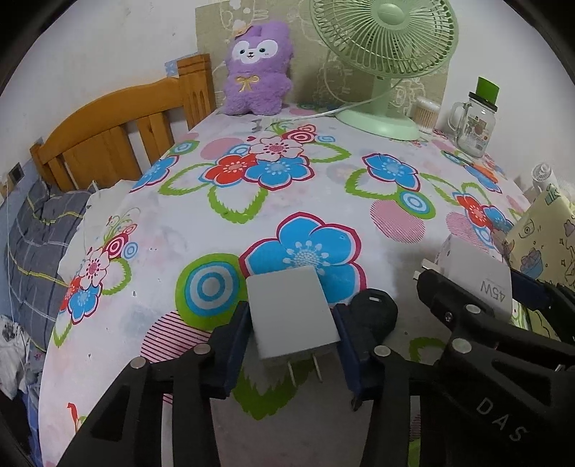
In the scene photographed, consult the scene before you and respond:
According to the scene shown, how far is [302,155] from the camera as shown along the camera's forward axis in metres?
0.247

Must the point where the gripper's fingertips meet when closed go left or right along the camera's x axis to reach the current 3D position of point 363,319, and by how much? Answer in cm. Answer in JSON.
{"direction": "right", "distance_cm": 4.3}

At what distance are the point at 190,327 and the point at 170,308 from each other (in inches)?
0.83

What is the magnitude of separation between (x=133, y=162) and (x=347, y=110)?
625 mm

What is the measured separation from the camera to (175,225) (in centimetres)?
17.2

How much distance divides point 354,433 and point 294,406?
0.118 ft

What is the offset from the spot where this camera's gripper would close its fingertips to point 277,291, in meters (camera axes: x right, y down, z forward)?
(-0.006, -0.014, -0.019)

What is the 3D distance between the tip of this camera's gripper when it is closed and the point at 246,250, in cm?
5.3

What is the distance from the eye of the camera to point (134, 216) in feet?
0.595

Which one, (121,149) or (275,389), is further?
(121,149)

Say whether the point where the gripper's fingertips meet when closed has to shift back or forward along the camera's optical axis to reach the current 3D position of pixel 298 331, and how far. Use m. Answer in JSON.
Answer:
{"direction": "back", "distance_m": 0.032}

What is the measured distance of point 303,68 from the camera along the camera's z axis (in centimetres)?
36.0

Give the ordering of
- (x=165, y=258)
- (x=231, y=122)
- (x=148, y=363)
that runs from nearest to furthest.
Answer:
(x=148, y=363)
(x=165, y=258)
(x=231, y=122)

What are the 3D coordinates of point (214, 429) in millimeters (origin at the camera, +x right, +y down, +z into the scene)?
(-39, 93, 82)

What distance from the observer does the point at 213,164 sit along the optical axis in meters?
0.236

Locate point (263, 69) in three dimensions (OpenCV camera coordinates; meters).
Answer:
(-0.048, -0.324, 0.295)

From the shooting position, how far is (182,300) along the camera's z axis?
129 millimetres

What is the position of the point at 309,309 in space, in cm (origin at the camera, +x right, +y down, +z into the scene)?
(0.9, 2.9, 10.5)

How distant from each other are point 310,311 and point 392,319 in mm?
57

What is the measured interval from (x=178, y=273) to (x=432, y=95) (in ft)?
2.034

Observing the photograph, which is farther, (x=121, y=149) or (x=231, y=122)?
(x=121, y=149)

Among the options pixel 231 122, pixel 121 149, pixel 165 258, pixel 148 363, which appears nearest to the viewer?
pixel 148 363

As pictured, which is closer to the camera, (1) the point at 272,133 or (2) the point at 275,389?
(2) the point at 275,389

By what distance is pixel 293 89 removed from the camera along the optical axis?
0.404m

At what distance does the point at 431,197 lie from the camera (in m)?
0.205

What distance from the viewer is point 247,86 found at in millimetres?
314

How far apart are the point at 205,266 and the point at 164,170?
0.174 meters
